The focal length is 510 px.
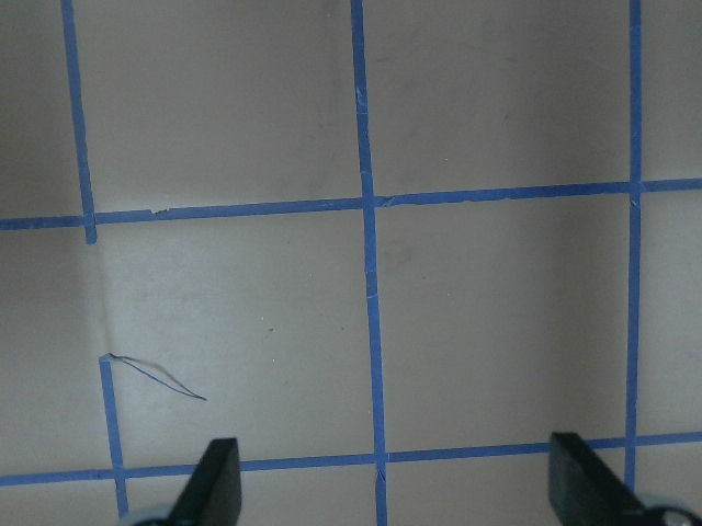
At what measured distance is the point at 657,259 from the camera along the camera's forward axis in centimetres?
46.3

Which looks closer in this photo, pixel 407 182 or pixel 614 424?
pixel 407 182

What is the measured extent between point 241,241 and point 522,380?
28.8 centimetres

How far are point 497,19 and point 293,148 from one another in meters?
0.205

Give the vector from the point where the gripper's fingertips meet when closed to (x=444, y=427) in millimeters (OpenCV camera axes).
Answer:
(74, 98, 319)

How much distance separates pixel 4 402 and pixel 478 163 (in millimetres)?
483

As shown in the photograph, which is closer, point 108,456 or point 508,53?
point 508,53

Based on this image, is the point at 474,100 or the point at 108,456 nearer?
the point at 474,100

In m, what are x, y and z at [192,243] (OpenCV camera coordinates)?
(-0.143, -0.017, 0.453)

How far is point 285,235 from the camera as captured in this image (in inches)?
17.85

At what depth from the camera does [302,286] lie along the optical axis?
0.460 metres

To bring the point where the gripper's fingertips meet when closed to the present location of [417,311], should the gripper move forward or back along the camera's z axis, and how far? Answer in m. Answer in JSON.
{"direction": "forward", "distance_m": 0.305}

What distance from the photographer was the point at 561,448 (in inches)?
5.35

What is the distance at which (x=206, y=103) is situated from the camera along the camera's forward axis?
1.435ft

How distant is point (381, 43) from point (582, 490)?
39.5 cm

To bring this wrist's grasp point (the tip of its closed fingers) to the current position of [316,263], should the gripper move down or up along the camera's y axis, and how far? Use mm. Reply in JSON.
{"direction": "up", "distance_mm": 57}

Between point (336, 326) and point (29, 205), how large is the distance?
0.290 meters

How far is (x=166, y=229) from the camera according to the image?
451 mm

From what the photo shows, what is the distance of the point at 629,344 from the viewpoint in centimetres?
47.3

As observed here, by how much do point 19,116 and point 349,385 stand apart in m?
0.372

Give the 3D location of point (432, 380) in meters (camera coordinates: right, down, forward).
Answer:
(0.074, 0.109, 0.474)

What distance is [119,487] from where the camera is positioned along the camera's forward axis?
1.573 feet

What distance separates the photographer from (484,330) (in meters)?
0.468

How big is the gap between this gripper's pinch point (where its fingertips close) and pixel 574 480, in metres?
0.054

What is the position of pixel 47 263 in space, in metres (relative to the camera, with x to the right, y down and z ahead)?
(-0.272, 0.000, 0.452)
